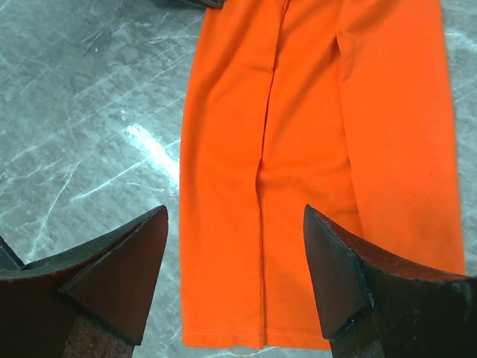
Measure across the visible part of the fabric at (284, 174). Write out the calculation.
Actual span ≈ 25.1 cm
Opposite edges: (180, 174), (457, 174)
Apparent span = 457 − 180 = 277 px
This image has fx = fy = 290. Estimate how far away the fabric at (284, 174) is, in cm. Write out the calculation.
Distance = focal length × actual span ÷ apparent span = 290 × 25.1 ÷ 277 = 26.3 cm
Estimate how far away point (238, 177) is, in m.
0.287
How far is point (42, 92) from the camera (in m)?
0.344
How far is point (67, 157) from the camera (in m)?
0.337
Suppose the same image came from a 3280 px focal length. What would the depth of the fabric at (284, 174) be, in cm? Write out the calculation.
Distance = focal length × actual span ÷ apparent span = 3280 × 25.1 ÷ 277 = 297.2 cm
